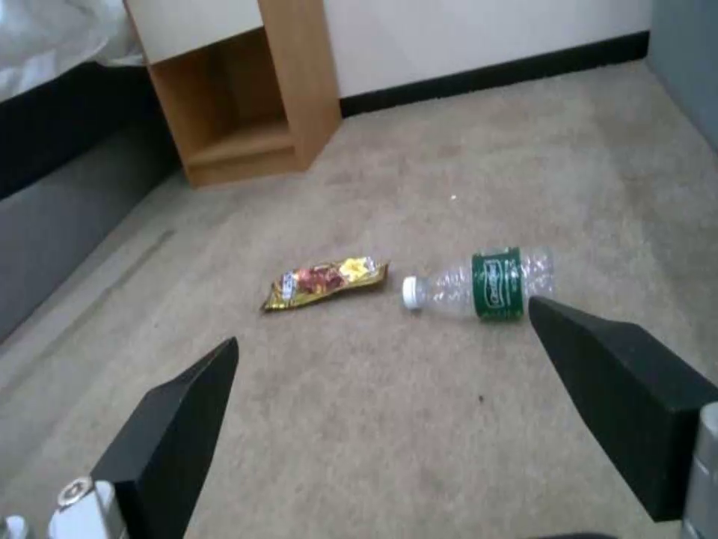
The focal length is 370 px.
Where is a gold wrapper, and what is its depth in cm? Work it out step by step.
Pixel: (300, 287)
Endpoints: (269, 296), (384, 263)
Span in pixels = sqrt((384 - 269)**2 + (296 - 263)**2) = 120 px
Actual span ~ 18.5 cm
Distance = focal length * actual span / span in pixels = 370 * 18.5 / 120 = 57.0 cm
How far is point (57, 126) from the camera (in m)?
0.828
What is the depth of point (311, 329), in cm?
52.0
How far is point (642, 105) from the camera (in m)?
0.727
